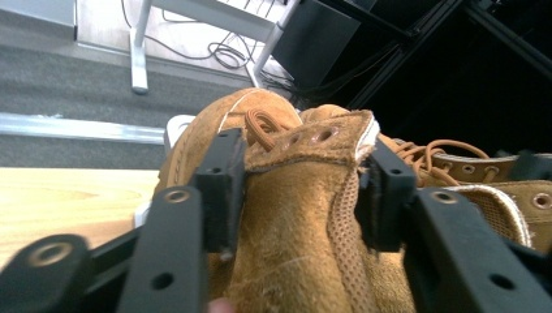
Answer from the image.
Query: camera to the surface at <387, 213> distance pls
In m, please. Number only.
Result: 0.08
Query: How far is the surface at <481, 104> from where the picture was taken, in m? Number only.
Result: 1.18
Query: How far does the surface at <478, 134> sit from the surface at <184, 91>, in m? Number only.
Result: 1.42
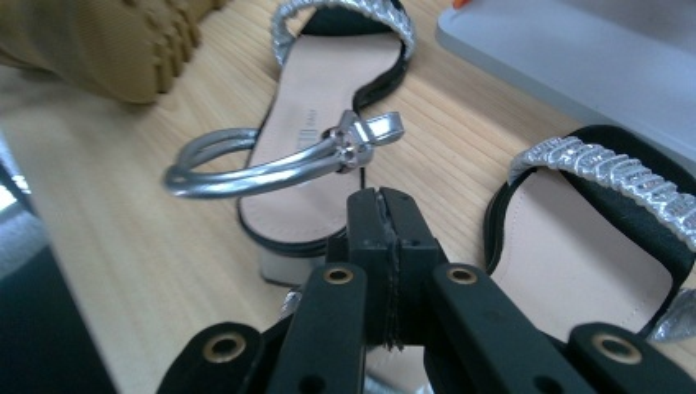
Query: camera to the surface at <250, 169> distance pls
In m, please. Number only.
Result: 0.11
Query: How far is the surface at <224, 222> from where the picture was taken, in m? Number only.
Result: 0.20
Query: How far does the surface at <105, 212> sit from the surface at <224, 222>, in m? Number only.
Result: 0.07
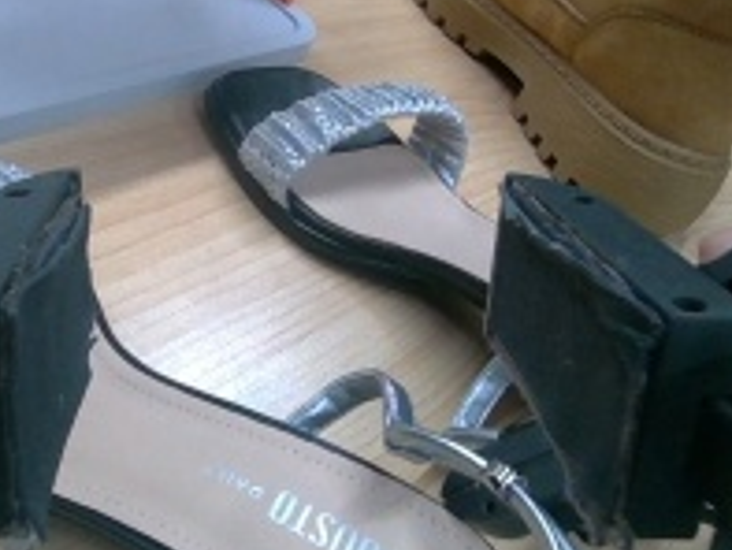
Query: camera to the surface at <715, 492> distance pls
In m, please. Number only.
Result: 0.08
Query: How far is the surface at <696, 295> from where the picture was taken, in m? Number only.
Result: 0.08
Query: How far does the surface at <232, 529> sit from the surface at <696, 295>, in m? Number only.
Result: 0.13
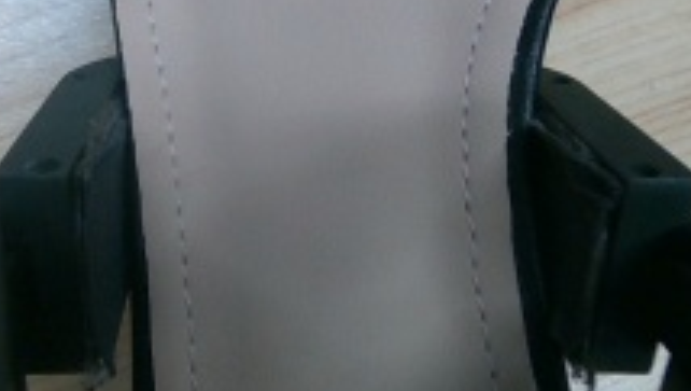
Query: camera to the surface at <511, 324> distance pls
In m, please. Number only.
Result: 0.09
Query: How far is the surface at <411, 176> from where the picture was taken, in m? Number only.
Result: 0.09
Query: How far does the surface at <389, 40> sit from the surface at <573, 4>, in m? Number only.
Result: 0.08
